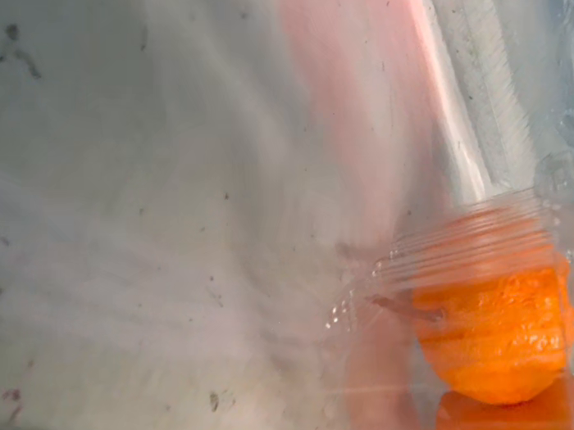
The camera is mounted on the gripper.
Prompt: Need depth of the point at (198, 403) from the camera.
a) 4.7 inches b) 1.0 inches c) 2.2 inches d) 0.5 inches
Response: a)

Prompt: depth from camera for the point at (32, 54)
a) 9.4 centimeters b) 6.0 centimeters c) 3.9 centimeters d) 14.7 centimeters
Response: a)

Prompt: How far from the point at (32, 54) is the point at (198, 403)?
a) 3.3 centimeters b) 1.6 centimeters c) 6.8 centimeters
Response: c)

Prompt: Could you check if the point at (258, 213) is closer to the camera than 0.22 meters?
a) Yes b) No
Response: a)

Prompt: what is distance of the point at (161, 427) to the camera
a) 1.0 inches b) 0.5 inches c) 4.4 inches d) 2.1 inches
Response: c)

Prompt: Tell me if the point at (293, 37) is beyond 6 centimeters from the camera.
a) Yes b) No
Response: a)

